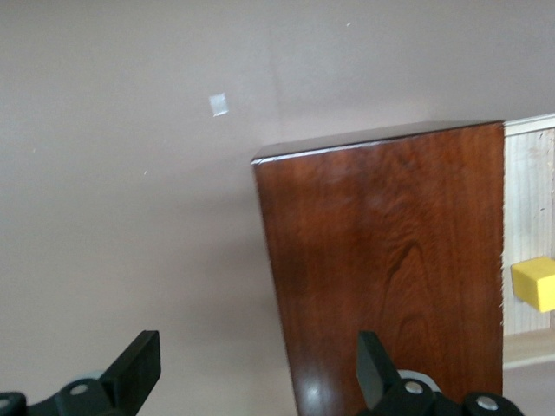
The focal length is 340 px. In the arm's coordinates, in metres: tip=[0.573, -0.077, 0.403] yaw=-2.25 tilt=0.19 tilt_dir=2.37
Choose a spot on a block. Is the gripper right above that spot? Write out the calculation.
Block: at (532, 275)
Going straight down, the gripper lands at: (273, 219)
Error right in the image ~ 0.334 m
Error up in the image ~ -0.099 m
Image right, in the arm's axes = (cos(yaw), sin(yaw)) = (cos(-2.25), sin(-2.25)) = (-0.628, -0.778)
Image up, in the arm's axes = (-sin(yaw), cos(yaw)) = (0.778, -0.628)
Move = error right * image right + error up * image up = 0.334 * (-0.628, -0.778) + (-0.099) * (0.778, -0.628) = (-0.287, -0.198) m
New position = tip + move = (0.573, -0.077) + (-0.287, -0.198) = (0.286, -0.275) m
Distance to move = sqrt((-0.287)**2 + (-0.198)**2) = 0.349 m
Lined up (within 0.02 m)? 0.349 >= 0.02, so no
